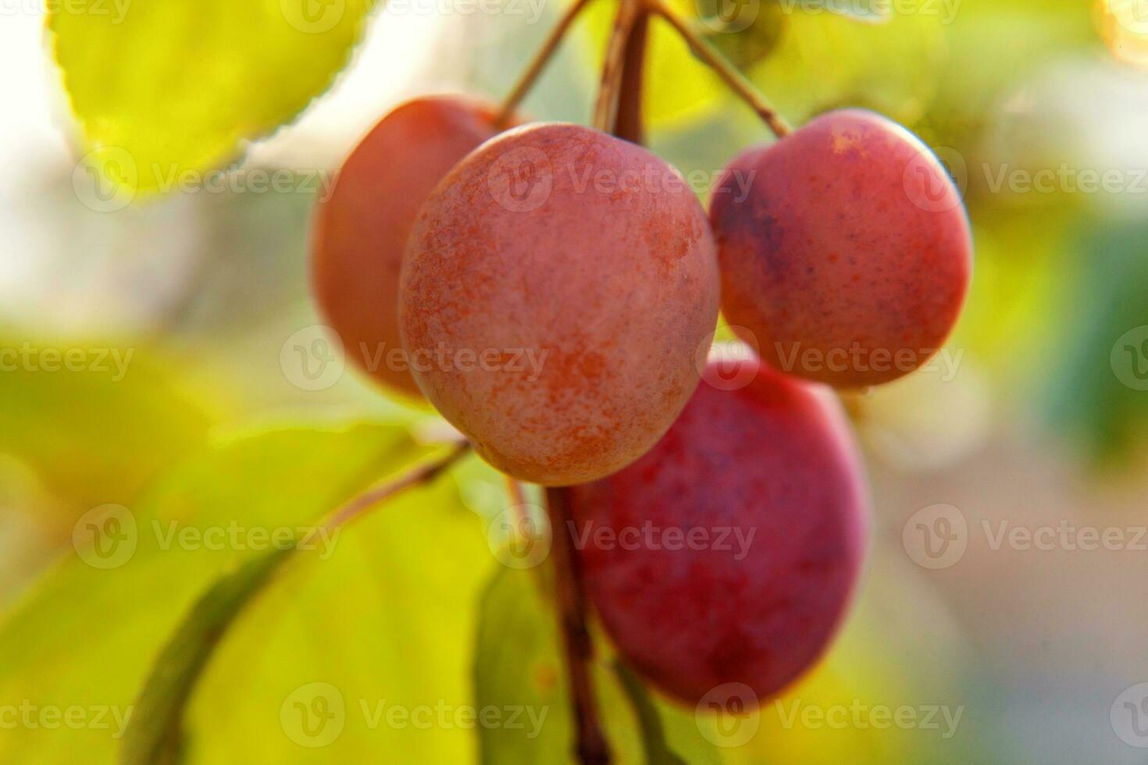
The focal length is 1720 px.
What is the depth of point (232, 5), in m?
0.222
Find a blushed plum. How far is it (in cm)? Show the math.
Pixel: (558, 302)
Edge pixels: (547, 484), (568, 126)
Size in pixels = sqrt((568 - 547)^2 + (484 - 126)^2) = 359 px
True size: about 3.5 cm
Depth = focal length * true size / size in pixels = 1720 * 3.5 / 359 = 16.8 cm
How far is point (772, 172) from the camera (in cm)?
18.5
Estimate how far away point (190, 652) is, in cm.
20.9
